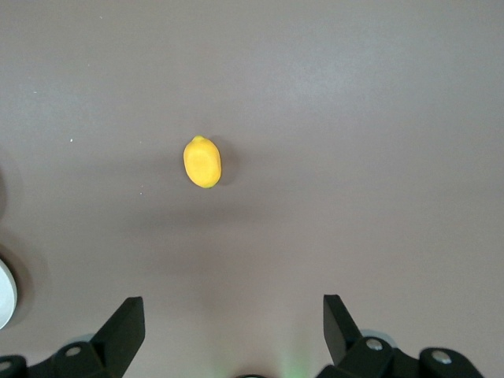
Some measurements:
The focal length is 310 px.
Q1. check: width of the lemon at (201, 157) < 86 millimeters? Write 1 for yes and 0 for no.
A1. 1

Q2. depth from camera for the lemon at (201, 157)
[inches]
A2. The camera is 19.8 inches from the lemon at (201, 157).

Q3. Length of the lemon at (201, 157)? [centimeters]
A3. 8.6 centimeters, roughly.

